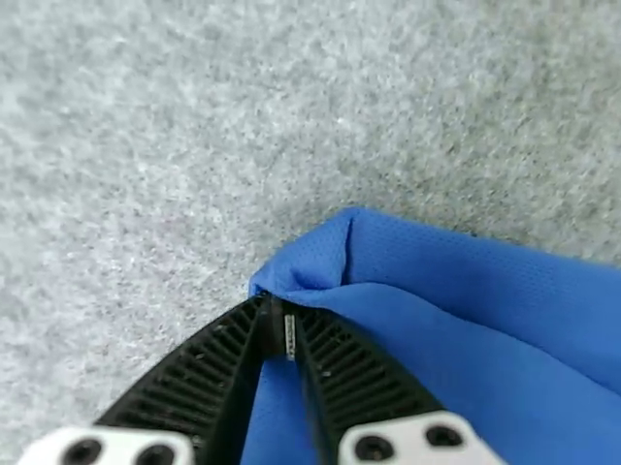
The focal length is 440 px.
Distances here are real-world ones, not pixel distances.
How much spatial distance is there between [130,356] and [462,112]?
10.9 cm

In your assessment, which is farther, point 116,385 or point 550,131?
point 116,385

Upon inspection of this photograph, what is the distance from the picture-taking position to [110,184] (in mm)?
110

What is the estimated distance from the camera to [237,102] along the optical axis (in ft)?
0.343

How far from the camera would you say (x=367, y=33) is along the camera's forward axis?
10.0 centimetres

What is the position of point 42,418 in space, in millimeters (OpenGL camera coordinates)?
(-77, -57, -132)

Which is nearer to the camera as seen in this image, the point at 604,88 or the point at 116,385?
the point at 604,88

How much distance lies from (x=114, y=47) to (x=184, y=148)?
1.05 inches

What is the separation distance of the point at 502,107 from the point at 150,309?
0.103 meters

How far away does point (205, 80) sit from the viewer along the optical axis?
10.3 centimetres

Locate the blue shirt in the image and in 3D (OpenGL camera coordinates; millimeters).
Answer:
[466,300], at (48, -21, -127)

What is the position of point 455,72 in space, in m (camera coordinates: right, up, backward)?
(0.036, 0.036, -0.102)

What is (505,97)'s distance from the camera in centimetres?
10.4

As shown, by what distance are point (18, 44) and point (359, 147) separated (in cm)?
8.2

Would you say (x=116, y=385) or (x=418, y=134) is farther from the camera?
(x=116, y=385)

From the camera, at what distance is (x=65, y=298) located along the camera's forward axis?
0.391 ft

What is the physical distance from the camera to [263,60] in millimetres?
102

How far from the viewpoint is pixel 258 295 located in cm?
11.7
